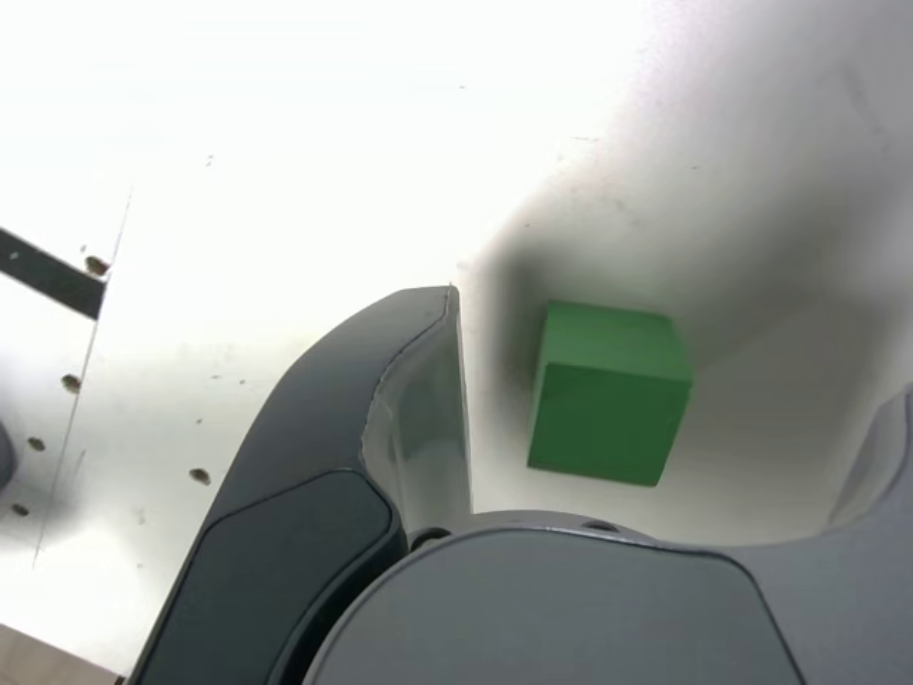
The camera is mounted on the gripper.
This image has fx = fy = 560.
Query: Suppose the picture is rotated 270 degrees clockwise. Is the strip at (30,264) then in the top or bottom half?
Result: Bottom.
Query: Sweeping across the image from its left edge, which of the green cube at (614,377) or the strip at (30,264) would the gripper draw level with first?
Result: The strip.
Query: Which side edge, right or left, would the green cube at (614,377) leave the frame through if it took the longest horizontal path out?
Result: Left.
